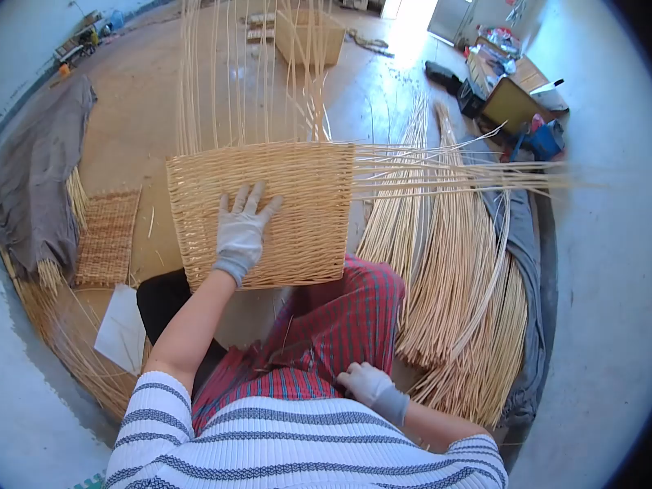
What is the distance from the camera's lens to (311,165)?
508mm

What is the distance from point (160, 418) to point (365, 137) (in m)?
1.443

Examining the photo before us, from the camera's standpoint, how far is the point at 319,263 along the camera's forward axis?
0.619 m

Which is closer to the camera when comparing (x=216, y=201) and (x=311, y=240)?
(x=216, y=201)

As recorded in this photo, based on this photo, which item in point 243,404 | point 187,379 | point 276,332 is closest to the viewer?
point 243,404

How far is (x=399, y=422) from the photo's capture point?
1.155ft

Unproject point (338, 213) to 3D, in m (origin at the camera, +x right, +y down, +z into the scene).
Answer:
(0.029, -0.071, 0.579)

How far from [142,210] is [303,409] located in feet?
3.692

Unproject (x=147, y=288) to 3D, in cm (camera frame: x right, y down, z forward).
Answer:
(-41.7, 10.7, 47.7)

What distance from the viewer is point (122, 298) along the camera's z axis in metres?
0.756

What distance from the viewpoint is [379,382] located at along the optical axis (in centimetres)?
41.8

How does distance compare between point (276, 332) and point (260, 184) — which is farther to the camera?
point (276, 332)

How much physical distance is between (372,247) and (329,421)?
862 millimetres

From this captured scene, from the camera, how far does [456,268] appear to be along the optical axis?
97.9 centimetres

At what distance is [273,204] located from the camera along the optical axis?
49.9 cm

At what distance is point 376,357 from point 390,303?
0.418ft

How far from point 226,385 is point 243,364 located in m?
0.081

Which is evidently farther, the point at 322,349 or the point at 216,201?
the point at 322,349

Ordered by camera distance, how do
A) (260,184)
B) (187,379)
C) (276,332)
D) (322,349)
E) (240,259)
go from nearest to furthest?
(187,379)
(240,259)
(260,184)
(322,349)
(276,332)

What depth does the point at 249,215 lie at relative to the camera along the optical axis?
1.532 feet

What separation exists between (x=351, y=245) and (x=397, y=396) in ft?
2.386

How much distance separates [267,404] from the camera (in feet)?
0.889

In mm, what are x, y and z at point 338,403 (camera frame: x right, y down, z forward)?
(22, 218, 296)
